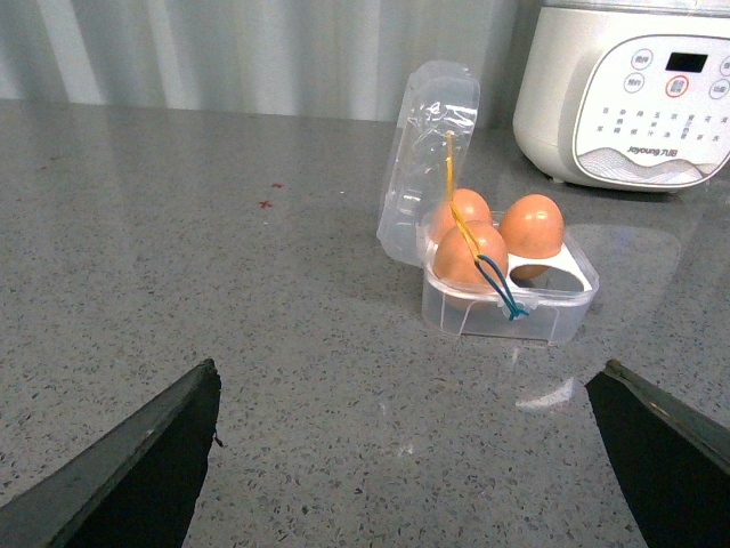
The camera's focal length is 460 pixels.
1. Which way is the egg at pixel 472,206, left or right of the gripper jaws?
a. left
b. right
b
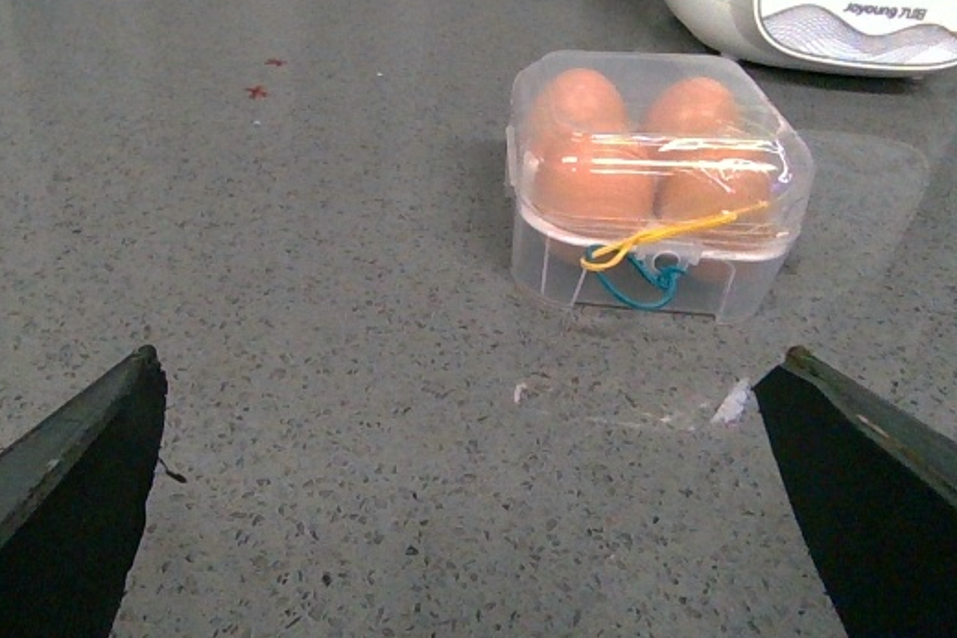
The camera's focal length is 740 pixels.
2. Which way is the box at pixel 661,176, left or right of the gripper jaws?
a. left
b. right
b
